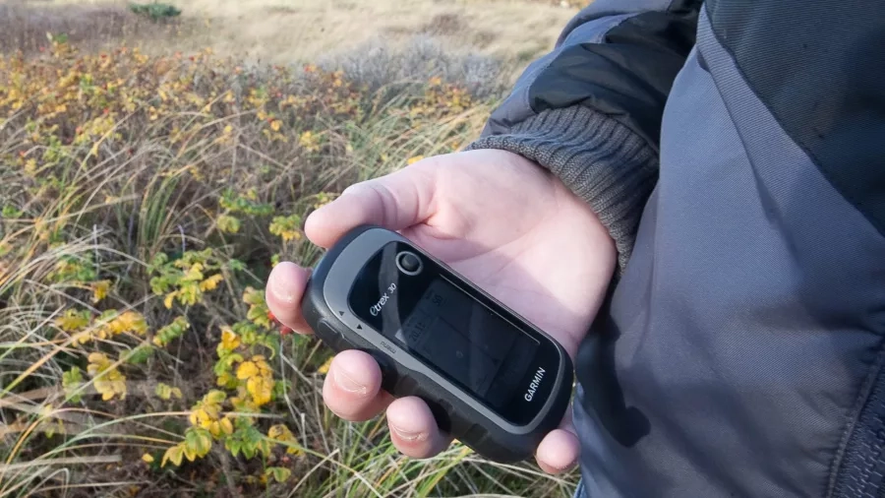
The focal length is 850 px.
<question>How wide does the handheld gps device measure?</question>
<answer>The true width of the handheld gps device is 47 millimetres.</answer>
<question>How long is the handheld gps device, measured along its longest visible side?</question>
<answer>The estimated length of the handheld gps device is 99 millimetres.</answer>
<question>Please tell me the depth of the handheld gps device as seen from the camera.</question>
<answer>The camera's distance to the handheld gps device comes out to 297 millimetres.</answer>
